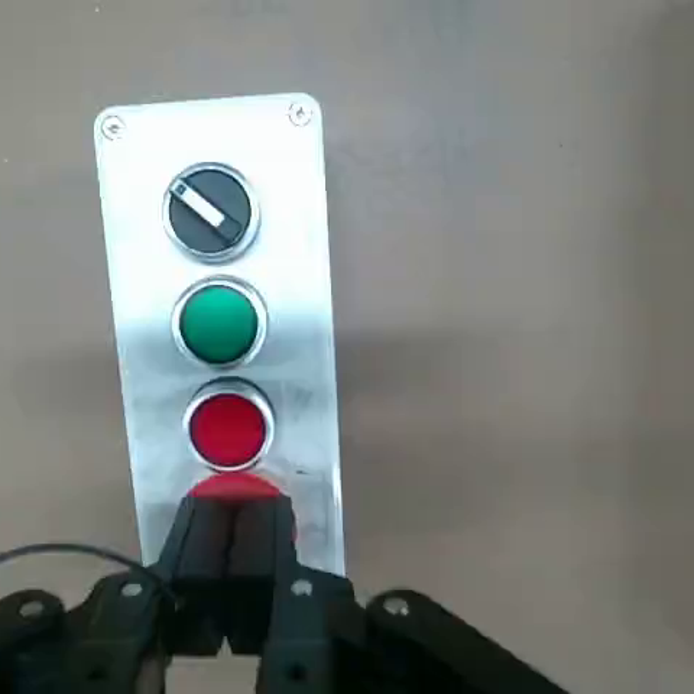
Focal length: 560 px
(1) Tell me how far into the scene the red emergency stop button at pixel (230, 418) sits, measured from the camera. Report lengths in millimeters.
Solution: Roughly 172 millimeters from the viewpoint.
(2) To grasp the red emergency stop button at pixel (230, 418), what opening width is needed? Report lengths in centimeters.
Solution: About 2.7 centimeters, judging by the image.
